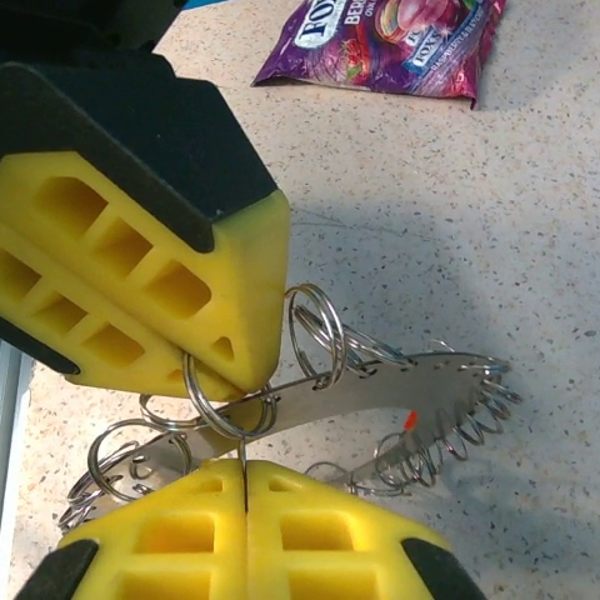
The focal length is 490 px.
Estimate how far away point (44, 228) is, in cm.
8.1
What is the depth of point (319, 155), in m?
0.335
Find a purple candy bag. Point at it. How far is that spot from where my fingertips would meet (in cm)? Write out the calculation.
Where the fingertips would meet: at (247, 486), depth ≈ 9.3 cm
Purple candy bag: at (393, 46), depth ≈ 34.7 cm
Forward = object depth − fingertip depth = 34.7 − 9.3 = 25.4 cm
Right of the fingertips ≈ 10.7 cm
Down from the fingertips ≈ -21.9 cm
Distance = √(forward² + right² + down²) = √(25.4² + 10.7² + (-21.9)²) = 35.2 cm
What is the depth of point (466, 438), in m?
0.203
